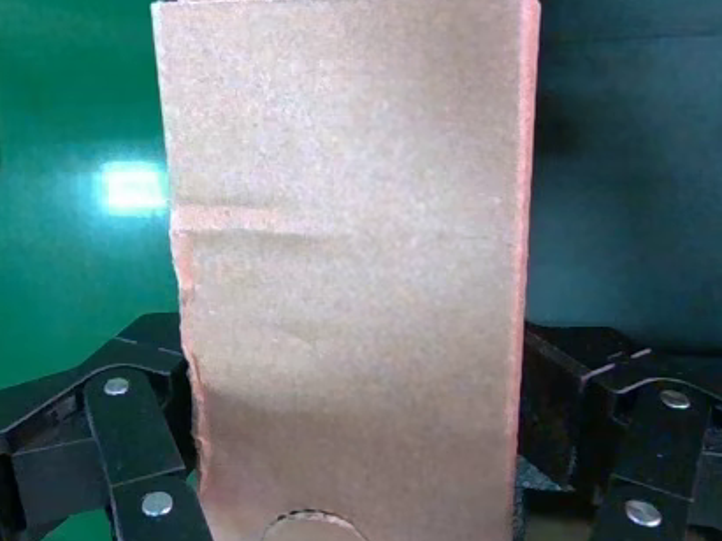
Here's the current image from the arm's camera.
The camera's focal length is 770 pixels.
What distance is there between the spot at pixel (x=58, y=165) and the spot at pixel (x=617, y=143) (cm)?
Roughly 105.1 cm
Range to the spot at pixel (x=134, y=211) (cm)?
Roughly 124.9 cm
What's the depth of the spot at pixel (x=599, y=21) in this frame (cm)?
Roughly 41.7 cm
In three-dimensional space, how far apart are the spot at pixel (x=92, y=39) and the spot at pixel (x=599, y=21) (cm)?
Roughly 96.0 cm
How far off is the spot at pixel (x=617, y=143) from whoever took this picture (cm)?
Roughly 43.8 cm
Compare the spot at pixel (x=550, y=36) with the spot at pixel (x=92, y=39): which one is closer to the camera?
The spot at pixel (x=550, y=36)
